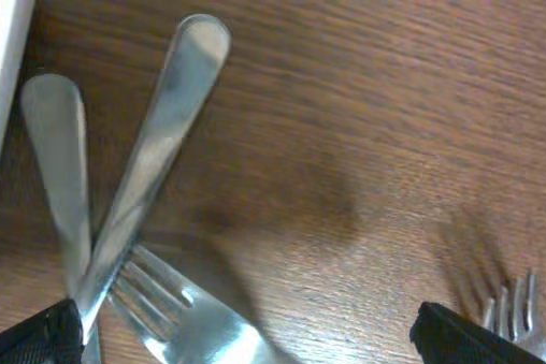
1. To fix the centring error on the crossed cutlery at (87, 263), should the camera be rotated left or right?
left
2. If the forks at (192, 333) slid steadily leftward across the picture while the crossed cutlery at (87, 263) stayed put, would their side-to-side gap shrink at first?
yes
